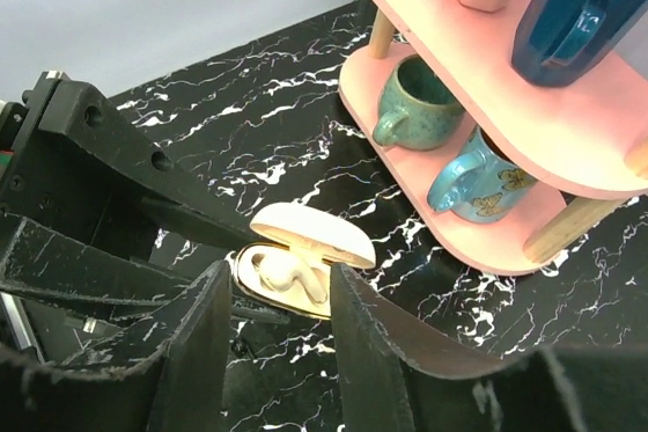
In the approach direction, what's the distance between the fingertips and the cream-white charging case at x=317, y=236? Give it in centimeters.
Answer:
2.4 centimeters
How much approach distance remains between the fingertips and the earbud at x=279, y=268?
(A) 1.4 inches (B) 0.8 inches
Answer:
B
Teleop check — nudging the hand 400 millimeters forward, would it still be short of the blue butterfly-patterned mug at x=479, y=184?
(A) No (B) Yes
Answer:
A
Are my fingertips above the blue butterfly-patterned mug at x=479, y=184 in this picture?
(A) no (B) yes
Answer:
A
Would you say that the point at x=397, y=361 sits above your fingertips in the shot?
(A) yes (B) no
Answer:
B
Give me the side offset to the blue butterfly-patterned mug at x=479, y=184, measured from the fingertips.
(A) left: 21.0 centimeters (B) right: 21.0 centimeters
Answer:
B
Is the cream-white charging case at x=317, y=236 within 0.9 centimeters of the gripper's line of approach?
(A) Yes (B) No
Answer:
B
